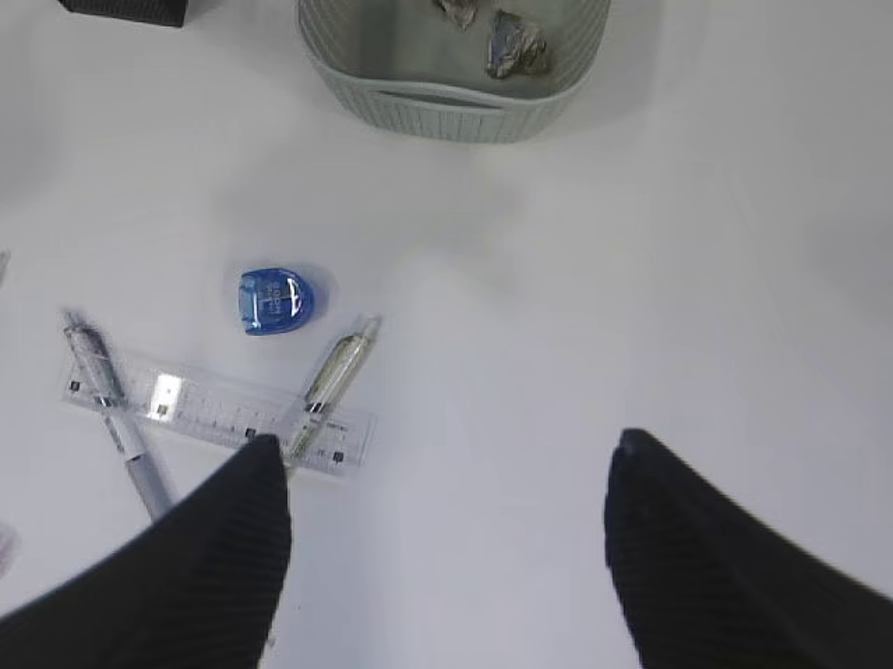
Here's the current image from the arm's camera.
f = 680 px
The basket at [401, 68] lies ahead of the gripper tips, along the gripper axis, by 343 millimeters.
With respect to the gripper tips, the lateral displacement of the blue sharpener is 90 millimeters left.
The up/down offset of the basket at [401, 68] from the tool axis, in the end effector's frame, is 33 millimeters up.
